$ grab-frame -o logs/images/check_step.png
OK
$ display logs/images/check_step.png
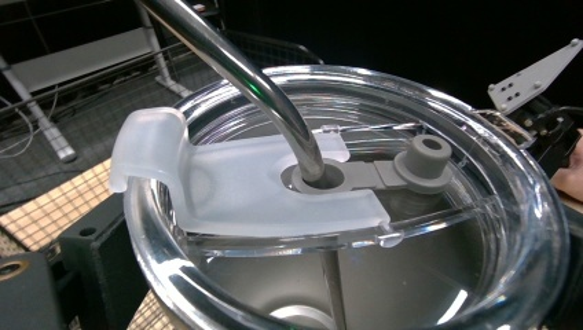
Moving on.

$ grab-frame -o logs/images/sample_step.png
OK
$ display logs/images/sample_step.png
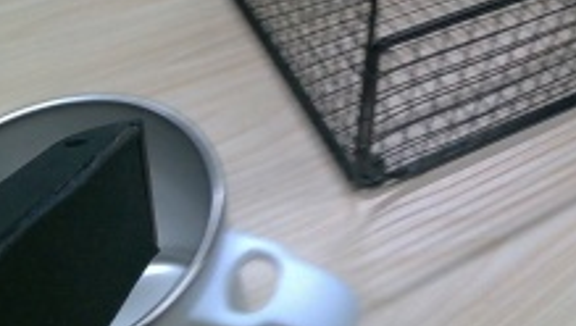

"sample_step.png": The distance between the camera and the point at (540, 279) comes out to 0.24 m.
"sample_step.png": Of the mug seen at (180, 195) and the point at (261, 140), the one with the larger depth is the point at (261, 140).
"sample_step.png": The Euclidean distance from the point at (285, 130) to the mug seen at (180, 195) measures 0.12 m.
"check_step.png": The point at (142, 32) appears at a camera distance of 1.81 m.
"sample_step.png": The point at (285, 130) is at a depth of 0.31 m.
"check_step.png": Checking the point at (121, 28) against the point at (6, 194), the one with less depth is the point at (6, 194).
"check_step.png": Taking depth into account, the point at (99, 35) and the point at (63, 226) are 1.74 m apart.
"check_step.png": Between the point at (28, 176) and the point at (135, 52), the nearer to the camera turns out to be the point at (28, 176).
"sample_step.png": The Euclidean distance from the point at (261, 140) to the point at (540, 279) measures 0.15 m.
